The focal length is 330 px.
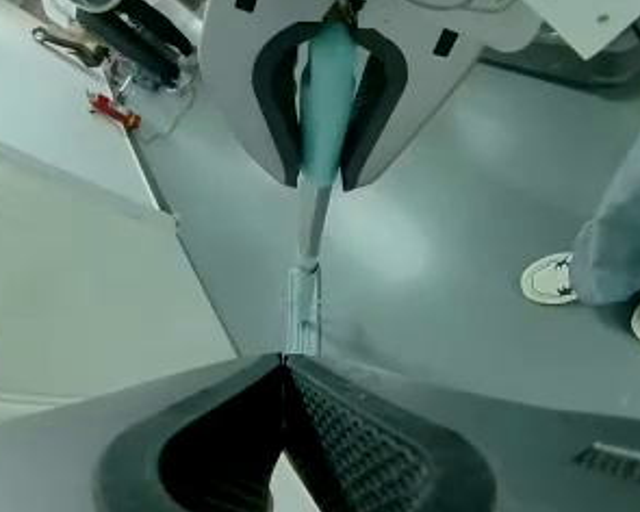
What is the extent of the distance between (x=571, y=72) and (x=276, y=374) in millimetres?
1182

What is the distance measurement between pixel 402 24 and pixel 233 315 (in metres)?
1.396

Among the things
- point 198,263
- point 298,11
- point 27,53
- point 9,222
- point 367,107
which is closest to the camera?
point 298,11

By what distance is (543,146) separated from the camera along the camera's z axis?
89.5 centimetres

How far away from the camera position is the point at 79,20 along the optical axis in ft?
4.501

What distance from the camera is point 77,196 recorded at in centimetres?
124.2

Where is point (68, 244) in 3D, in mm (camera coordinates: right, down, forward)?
(-922, -14, 1007)

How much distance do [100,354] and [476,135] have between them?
53.36 inches

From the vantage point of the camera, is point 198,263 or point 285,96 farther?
point 198,263

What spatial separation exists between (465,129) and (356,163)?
3.525 ft

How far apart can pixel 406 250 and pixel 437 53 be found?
0.990 metres

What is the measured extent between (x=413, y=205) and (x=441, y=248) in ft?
0.586

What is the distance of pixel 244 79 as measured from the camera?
11.3 centimetres

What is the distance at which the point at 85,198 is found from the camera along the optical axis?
128.3 cm

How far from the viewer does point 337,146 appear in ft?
0.516

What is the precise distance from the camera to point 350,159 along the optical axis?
160 mm

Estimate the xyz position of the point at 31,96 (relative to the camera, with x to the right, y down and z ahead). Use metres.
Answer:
(-2.087, -1.091, 1.645)

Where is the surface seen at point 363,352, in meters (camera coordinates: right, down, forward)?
(0.141, 0.312, 1.061)

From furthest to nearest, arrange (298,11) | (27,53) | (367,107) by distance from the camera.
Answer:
(27,53)
(367,107)
(298,11)

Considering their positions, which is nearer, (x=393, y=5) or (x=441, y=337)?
(x=393, y=5)

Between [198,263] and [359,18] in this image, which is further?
[198,263]

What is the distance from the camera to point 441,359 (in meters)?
0.937

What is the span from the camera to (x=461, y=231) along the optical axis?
3.246ft
